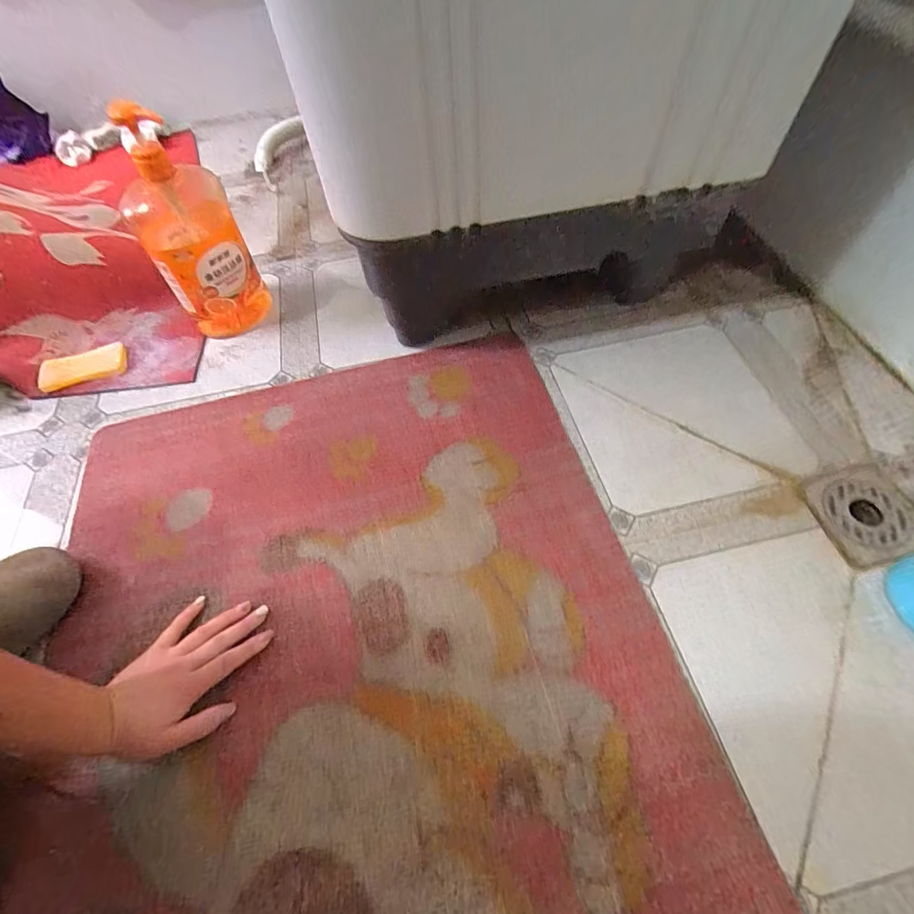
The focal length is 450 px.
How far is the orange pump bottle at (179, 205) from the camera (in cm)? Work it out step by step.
Endpoints: (117, 100), (244, 332)
Physical span ~ 33.9 cm
Apparent span = sqrt((244 - 117)**2 + (332 - 100)**2) = 264 px
Distance = focal length * physical span / apparent span = 450 * 33.9 / 264 = 57.8 cm
